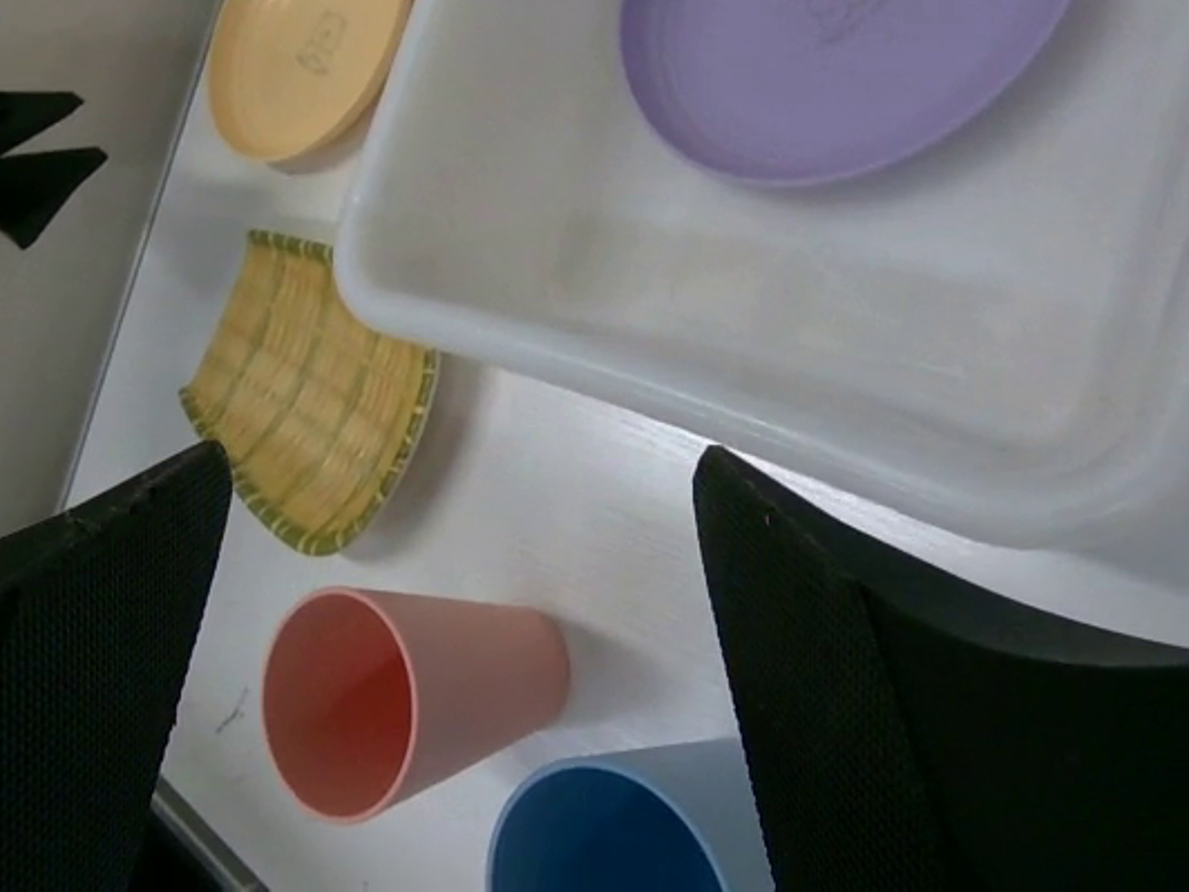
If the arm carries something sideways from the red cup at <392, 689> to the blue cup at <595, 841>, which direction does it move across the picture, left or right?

right

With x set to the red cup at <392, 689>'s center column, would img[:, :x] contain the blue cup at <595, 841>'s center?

no

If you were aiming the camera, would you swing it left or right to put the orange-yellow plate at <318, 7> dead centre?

left

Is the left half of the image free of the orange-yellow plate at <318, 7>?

no

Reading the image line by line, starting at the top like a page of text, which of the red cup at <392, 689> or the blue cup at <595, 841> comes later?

the blue cup

